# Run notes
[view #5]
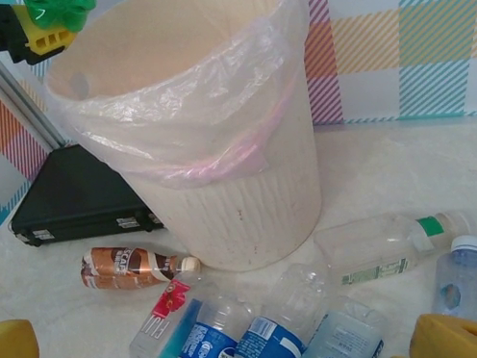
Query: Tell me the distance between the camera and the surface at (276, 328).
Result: 14.6 inches
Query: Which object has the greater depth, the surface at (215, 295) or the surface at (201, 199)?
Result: the surface at (215, 295)
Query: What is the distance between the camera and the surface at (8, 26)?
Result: 11.8 inches
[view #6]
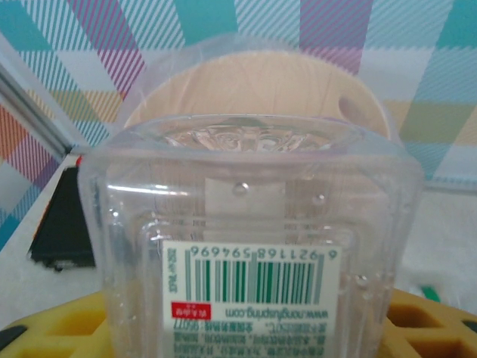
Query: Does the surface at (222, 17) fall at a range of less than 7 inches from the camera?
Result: no
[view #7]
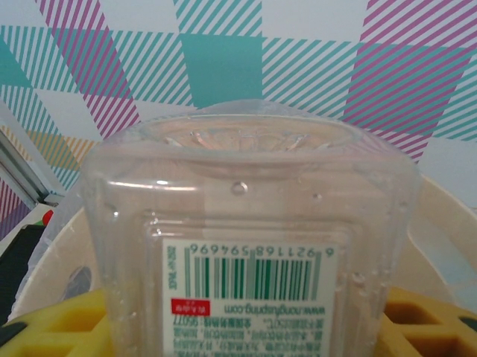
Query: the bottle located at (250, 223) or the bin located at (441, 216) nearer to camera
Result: the bottle
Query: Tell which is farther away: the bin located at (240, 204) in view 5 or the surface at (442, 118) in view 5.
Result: the surface at (442, 118) in view 5
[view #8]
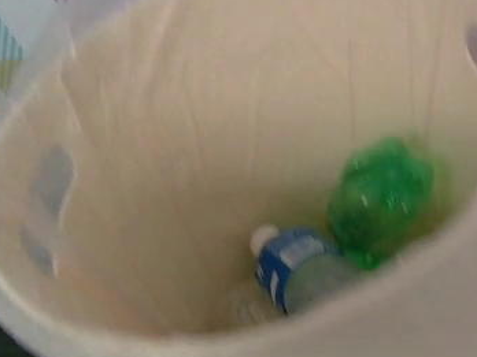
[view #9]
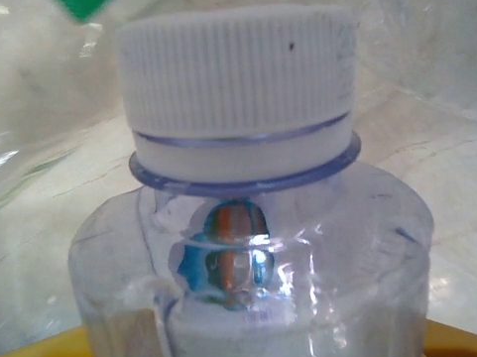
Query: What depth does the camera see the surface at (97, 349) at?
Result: 2.8 inches
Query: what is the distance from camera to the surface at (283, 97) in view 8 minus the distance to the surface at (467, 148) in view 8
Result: 3.0 inches
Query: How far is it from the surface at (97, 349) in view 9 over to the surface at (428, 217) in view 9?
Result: 4.3 inches
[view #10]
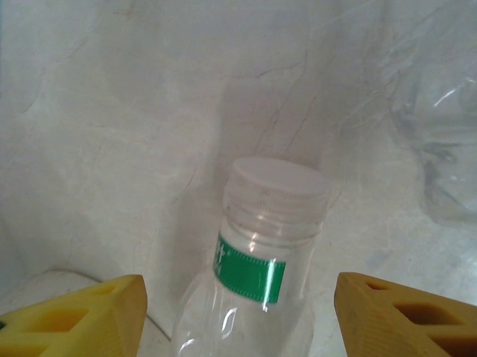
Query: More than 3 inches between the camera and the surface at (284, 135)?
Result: yes
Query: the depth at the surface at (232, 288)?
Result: 4.5 inches
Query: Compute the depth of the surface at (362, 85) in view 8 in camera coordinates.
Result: 14.8 inches
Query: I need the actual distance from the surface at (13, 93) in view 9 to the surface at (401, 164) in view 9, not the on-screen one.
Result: 5.4 inches
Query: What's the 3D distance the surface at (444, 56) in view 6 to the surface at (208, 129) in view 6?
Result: 16.0 inches
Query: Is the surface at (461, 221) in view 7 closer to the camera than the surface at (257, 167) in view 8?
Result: yes
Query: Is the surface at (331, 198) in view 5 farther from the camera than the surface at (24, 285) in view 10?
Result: yes
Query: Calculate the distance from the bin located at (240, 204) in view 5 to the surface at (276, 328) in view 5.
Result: 5.1 inches
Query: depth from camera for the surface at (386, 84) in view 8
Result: 14.3 inches
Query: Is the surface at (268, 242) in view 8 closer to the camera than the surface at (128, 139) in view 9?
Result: no
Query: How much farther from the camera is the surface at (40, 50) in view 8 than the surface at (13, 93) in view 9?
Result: 7.2 inches
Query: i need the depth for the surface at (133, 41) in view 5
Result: 19.1 inches
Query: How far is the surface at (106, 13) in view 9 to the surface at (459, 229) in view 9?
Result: 5.4 inches
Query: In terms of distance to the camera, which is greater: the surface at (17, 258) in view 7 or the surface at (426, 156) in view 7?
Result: the surface at (17, 258) in view 7
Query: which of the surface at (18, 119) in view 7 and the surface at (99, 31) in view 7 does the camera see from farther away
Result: the surface at (18, 119) in view 7
